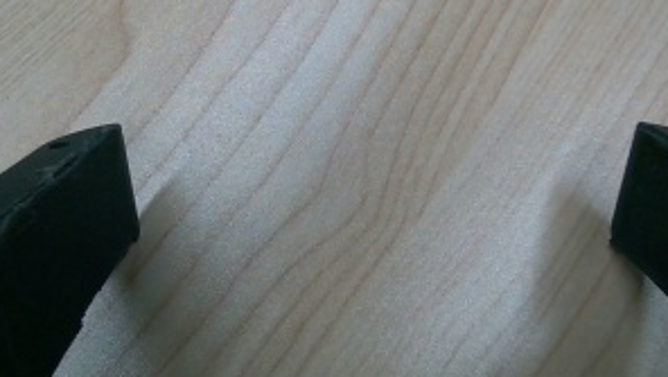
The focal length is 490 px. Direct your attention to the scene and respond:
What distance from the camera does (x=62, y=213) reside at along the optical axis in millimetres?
66

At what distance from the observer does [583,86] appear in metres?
0.106

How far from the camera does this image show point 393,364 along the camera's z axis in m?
0.088

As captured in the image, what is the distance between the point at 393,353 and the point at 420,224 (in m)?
0.024

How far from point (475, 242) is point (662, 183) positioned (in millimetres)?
33

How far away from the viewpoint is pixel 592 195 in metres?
0.098

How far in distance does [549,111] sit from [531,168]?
1.4cm

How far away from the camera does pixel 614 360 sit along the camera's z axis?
0.289ft

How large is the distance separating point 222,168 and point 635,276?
83 mm

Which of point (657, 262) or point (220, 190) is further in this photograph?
point (220, 190)

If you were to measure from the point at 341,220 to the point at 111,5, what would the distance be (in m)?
0.075

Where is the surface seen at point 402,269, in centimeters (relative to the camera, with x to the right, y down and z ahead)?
(1.3, 1.5, 9.4)

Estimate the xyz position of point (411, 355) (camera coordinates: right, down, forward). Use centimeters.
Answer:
(1.4, 3.0, 8.9)

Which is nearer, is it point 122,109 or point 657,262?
point 657,262

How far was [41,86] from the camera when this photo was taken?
0.107m

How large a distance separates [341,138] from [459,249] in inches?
1.28

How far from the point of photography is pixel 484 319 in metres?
0.091

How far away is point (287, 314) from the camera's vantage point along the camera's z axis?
0.091 m

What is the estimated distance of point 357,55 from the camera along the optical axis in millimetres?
109

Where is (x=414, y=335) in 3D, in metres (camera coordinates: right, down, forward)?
(0.015, 0.026, 0.090)
